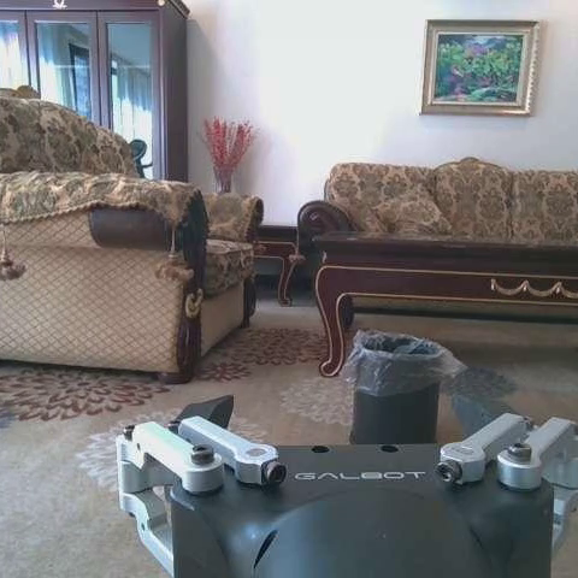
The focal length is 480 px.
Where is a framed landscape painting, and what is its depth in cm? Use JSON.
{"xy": [479, 60], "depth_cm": 332.2}
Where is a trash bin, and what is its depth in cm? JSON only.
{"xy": [396, 372], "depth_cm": 108.6}
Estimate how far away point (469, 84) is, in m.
3.36
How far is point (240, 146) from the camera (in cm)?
350.5
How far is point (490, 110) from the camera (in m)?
3.37
